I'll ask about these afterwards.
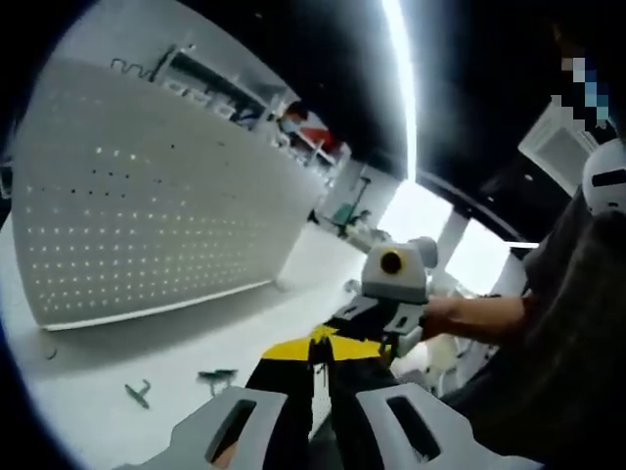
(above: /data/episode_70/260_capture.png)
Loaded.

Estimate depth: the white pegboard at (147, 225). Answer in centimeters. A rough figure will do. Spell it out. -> twenty-three centimetres
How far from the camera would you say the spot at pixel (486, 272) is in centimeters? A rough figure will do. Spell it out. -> four hundred thirteen centimetres
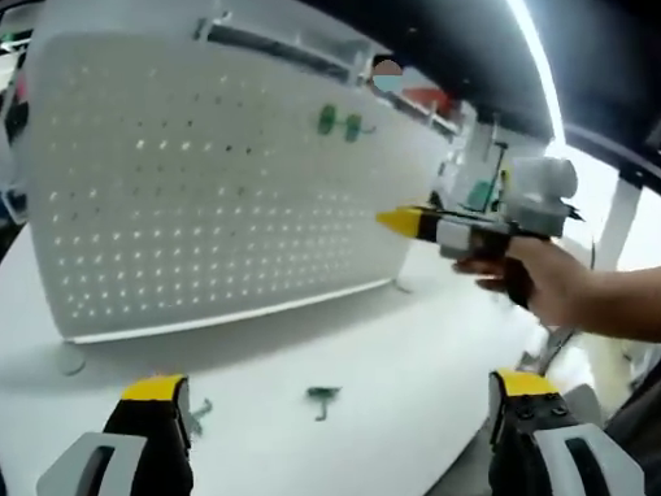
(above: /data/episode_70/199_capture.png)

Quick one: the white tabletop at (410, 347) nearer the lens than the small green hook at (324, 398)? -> no
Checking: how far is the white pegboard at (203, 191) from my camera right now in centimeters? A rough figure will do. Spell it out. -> twenty-nine centimetres
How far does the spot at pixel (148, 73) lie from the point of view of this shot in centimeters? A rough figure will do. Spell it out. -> nineteen centimetres
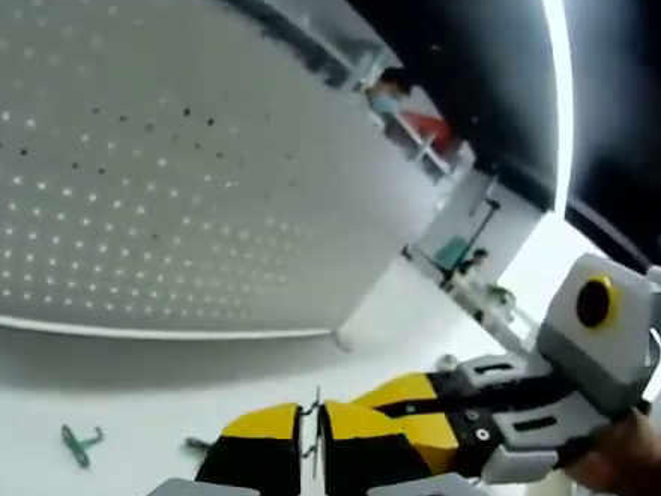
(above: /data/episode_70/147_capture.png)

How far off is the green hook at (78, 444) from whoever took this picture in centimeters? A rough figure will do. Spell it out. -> seventeen centimetres
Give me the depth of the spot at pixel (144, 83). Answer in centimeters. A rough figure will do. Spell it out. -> twenty centimetres
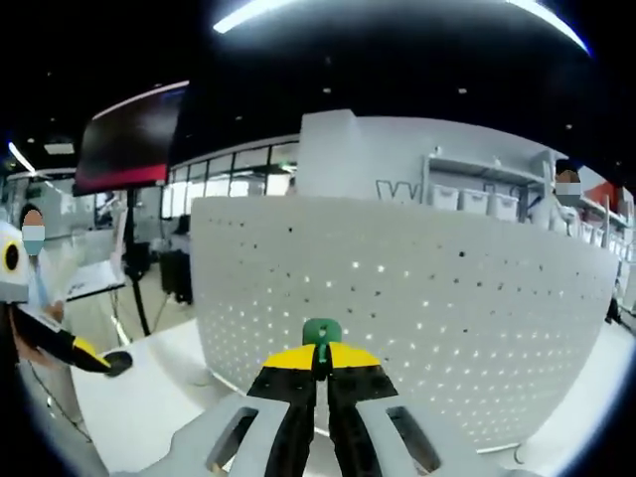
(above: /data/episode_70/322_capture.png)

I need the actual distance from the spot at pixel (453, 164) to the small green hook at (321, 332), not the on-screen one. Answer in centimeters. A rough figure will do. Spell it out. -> two hundred thirty-two centimetres
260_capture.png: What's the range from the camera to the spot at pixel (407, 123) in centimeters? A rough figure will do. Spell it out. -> two hundred sixty-three centimetres
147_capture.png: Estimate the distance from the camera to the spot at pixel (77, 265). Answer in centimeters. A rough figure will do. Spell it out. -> twenty-five centimetres
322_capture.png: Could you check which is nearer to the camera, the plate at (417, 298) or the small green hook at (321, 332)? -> the small green hook
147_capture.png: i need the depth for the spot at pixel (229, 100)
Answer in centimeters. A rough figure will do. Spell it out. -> twenty-six centimetres
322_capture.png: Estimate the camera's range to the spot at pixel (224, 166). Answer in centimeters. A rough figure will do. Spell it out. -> four hundred twenty centimetres
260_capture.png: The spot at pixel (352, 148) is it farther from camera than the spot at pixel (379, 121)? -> yes
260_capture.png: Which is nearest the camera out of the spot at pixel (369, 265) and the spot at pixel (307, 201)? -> the spot at pixel (369, 265)
